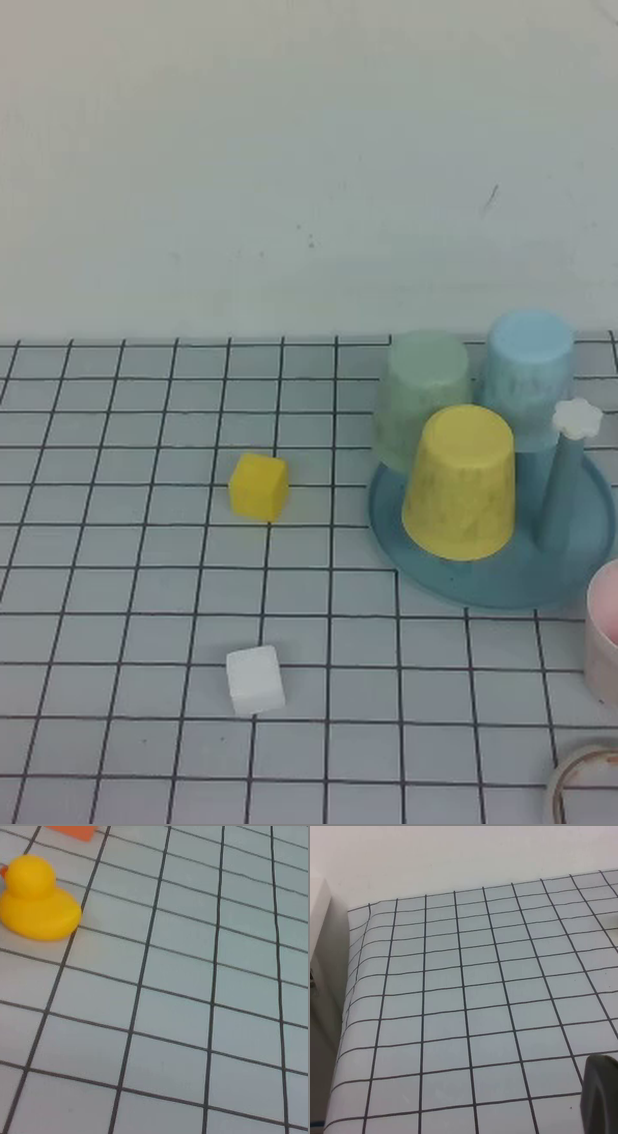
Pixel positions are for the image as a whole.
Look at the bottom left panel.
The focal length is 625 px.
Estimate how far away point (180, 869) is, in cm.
49.3
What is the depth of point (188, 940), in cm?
43.5
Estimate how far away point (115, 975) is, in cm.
38.7
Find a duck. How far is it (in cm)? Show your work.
Location: (36, 900)
Opposite edges: (4, 891), (80, 907)
Apparent size = sqrt((80 - 4)^2 + (907 - 891)^2) = 78 px
Real size ≈ 4.6 cm
Distance = focal length * real size / apparent size = 625 * 4.6 / 78 = 36.9 cm
